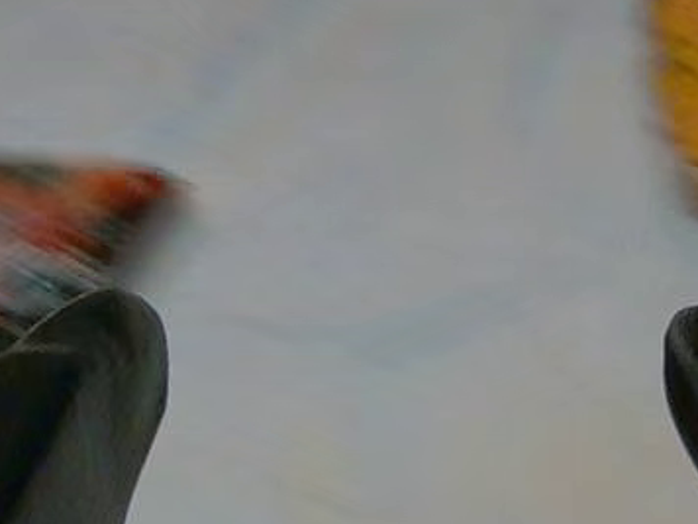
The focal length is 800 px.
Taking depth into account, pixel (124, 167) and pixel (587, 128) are 24.7 centimeters apart.
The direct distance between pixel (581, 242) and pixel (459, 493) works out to 14.9 centimeters.
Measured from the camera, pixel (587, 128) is 43.8 centimeters away.
